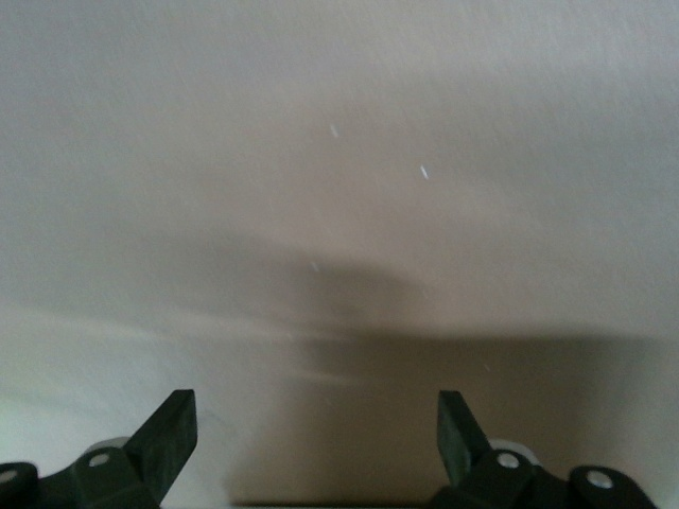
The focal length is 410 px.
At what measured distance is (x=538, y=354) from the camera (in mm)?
183

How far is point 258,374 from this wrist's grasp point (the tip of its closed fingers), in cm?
5.0

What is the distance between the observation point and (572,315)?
0.17 m

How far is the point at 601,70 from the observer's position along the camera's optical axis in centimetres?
12.5

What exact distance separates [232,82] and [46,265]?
0.396 feet

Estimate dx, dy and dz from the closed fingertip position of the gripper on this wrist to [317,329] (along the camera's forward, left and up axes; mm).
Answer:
(21, 1, 31)

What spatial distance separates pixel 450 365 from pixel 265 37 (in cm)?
15.3

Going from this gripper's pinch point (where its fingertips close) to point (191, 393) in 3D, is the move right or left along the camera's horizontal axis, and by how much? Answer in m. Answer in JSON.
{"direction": "left", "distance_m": 0.045}

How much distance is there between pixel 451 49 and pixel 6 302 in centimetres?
21.9

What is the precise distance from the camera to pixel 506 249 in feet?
0.52

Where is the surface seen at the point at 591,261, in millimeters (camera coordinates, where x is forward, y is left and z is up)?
(157, -96, -1)

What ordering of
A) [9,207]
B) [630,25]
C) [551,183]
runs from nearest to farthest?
[630,25], [551,183], [9,207]

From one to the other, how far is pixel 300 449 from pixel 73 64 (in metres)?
0.21

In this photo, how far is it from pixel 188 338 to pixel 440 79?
15.5 cm

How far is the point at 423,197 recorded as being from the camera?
150mm

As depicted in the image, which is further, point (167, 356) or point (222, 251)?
point (167, 356)

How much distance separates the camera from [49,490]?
0.10 m

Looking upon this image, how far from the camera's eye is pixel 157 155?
0.15m

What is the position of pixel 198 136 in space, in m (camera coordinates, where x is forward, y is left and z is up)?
(0.145, 0.051, 0.043)

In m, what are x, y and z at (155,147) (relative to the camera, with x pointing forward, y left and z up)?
(0.148, 0.068, 0.040)

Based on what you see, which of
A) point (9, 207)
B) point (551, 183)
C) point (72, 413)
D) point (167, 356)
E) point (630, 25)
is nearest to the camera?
point (630, 25)

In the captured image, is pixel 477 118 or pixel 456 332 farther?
pixel 456 332

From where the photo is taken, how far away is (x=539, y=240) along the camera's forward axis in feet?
0.51

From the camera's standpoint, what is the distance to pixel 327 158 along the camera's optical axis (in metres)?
0.14

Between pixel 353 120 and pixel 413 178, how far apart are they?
29mm

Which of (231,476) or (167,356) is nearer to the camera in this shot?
(167,356)

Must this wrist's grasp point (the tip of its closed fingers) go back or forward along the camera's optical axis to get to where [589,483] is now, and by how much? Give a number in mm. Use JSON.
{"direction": "back", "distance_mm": 70}
